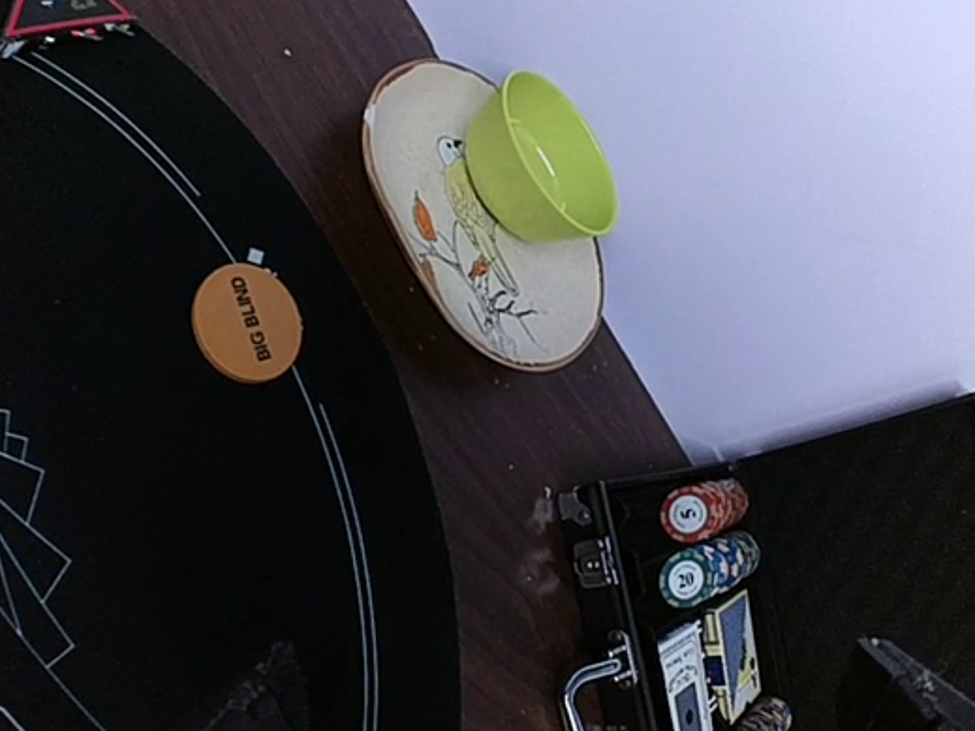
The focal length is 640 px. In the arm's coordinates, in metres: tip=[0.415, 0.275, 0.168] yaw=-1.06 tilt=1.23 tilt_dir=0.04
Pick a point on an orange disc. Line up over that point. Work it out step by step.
Orange disc: at (245, 311)
Spot straight below the gripper: (214, 675)
Gap right in the image ~ -0.022 m, ignoring height (the point only appears right of the landing spot because of the viewpoint)
Gap up in the image ~ 0.133 m
Image right, in the arm's axes = (cos(yaw), sin(yaw)) = (cos(-1.06), sin(-1.06)) = (0.489, -0.872)
Image up, in the arm's axes = (-sin(yaw), cos(yaw)) = (0.872, 0.489)
Move = gap right * image right + gap up * image up = -0.022 * (0.489, -0.872) + 0.133 * (0.872, 0.489) = (0.105, 0.084) m
Goal = tip + move = (0.415, 0.275) + (0.105, 0.084) = (0.520, 0.359) m
Distance to move = sqrt(0.105**2 + 0.084**2) = 0.134 m
Lined up to begin with (within 0.02 m)? 0.134 >= 0.02, so no
